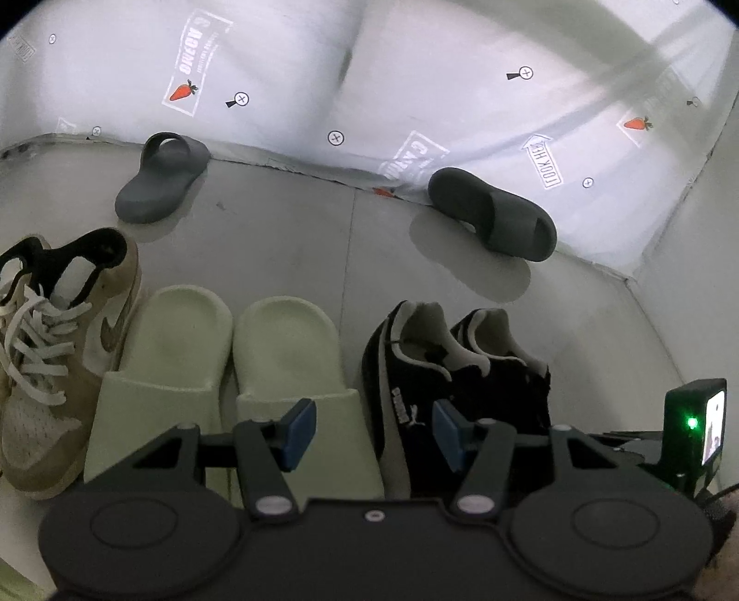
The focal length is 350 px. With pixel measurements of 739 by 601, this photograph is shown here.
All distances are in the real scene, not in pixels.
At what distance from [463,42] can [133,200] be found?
0.575m

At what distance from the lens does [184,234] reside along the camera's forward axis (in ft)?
1.256

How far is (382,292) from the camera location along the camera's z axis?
16.60 inches

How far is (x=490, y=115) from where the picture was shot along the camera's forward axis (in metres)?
0.532

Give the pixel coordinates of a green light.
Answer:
[690, 423]

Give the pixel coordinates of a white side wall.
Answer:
[693,259]

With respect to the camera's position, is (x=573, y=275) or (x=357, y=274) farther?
(x=573, y=275)

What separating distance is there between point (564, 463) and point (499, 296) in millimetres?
471

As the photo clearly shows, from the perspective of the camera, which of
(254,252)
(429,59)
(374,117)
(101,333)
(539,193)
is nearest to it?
(101,333)

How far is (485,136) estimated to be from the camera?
56.3 centimetres

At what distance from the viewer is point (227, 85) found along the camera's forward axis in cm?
46.8

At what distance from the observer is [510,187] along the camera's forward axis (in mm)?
639

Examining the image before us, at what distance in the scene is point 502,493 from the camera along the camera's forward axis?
61 mm

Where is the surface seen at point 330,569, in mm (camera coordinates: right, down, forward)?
(-7, 39, 43)

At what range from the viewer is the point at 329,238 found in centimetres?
46.8

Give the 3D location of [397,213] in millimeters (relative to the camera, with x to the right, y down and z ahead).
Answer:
(38, -190, 589)

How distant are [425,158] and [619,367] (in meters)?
0.527

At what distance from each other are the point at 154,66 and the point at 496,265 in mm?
758
